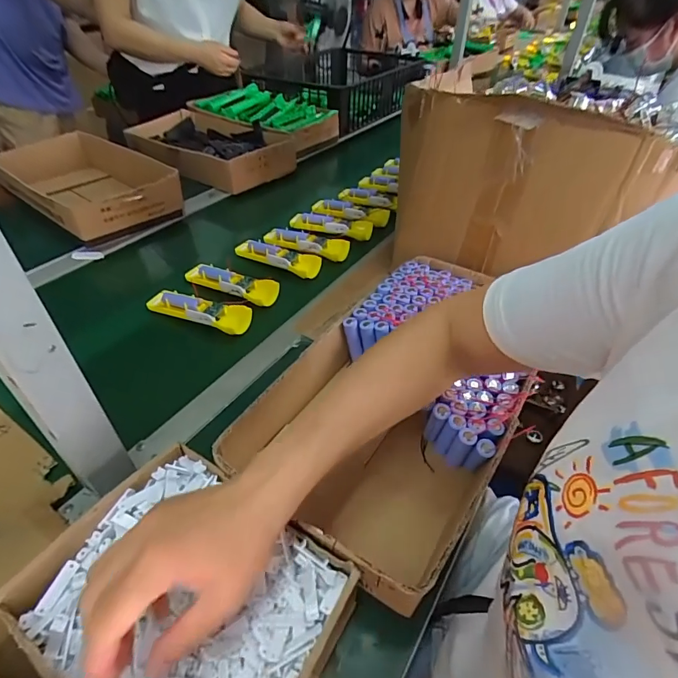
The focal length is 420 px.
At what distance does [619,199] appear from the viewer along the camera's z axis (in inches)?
19.86

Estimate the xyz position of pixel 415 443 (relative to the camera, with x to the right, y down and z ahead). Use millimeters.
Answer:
(87, 119, 483)

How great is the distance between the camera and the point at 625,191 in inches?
19.42

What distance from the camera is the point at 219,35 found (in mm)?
1148

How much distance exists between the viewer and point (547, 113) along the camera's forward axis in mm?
498

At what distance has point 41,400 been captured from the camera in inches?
12.60

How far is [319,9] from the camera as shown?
142.5 cm

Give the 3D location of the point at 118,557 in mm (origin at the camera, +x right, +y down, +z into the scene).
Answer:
(-131, 130, 252)

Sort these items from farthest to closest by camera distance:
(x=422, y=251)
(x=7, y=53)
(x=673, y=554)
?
(x=7, y=53) > (x=422, y=251) > (x=673, y=554)

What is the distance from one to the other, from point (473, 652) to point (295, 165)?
0.956 m

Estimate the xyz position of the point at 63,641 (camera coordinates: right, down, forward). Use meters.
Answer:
(-0.191, 0.210, 0.295)

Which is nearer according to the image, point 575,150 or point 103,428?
point 103,428

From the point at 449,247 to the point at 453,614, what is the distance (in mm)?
503

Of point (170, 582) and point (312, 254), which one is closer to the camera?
point (170, 582)

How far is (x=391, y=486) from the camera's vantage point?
17.64 inches

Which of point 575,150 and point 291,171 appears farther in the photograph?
point 291,171

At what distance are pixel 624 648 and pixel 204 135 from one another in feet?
3.860

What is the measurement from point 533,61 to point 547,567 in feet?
6.749

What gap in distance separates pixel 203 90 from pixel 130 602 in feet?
3.974

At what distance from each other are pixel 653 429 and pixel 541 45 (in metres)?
2.205

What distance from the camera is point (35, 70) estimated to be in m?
1.170

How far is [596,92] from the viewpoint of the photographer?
4.011ft

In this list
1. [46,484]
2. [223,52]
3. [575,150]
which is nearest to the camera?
[46,484]
